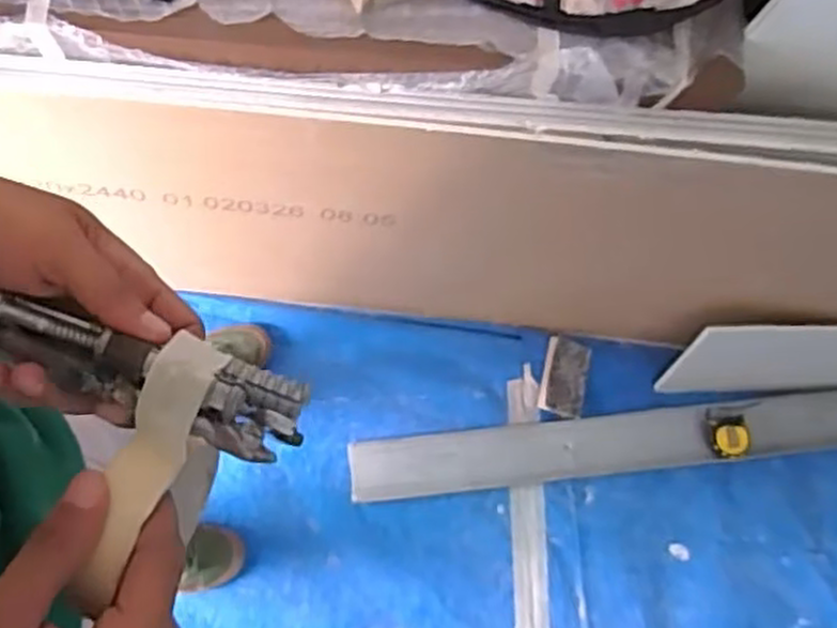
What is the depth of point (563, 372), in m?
1.430
